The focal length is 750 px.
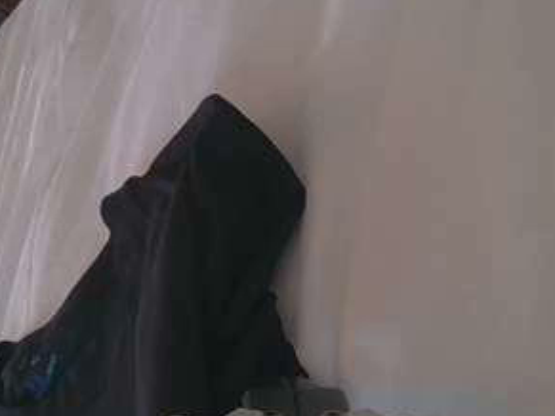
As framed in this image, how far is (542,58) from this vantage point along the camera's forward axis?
20.9 centimetres

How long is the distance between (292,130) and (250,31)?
89 millimetres

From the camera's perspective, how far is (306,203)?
0.284m

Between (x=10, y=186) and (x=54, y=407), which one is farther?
(x=10, y=186)

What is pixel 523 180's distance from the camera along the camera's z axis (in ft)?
0.654

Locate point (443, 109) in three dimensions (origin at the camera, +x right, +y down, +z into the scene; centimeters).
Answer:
(5.2, -3.1, 23.9)

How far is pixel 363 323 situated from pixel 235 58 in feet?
0.627

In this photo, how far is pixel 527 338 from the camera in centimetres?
18.0

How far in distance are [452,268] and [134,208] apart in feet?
0.702

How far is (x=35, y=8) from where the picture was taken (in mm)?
1081

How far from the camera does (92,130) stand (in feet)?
1.766

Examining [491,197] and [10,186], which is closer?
[491,197]

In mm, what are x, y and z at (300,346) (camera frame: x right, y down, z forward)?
(8, 47, 254)

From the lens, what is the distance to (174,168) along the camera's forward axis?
35.2cm

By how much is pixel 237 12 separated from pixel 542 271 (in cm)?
26.0

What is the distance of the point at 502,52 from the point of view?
225 mm

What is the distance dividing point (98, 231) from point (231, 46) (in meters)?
0.137

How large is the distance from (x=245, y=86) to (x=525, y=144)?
18.1 cm

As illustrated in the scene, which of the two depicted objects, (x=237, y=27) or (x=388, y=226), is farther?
(x=237, y=27)

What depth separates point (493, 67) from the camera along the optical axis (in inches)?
8.88

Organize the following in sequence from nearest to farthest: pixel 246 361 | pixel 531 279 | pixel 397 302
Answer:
pixel 531 279
pixel 397 302
pixel 246 361

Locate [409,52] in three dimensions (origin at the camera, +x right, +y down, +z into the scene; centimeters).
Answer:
(4.6, -5.4, 26.6)

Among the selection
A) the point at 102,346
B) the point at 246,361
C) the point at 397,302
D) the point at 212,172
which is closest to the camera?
the point at 397,302
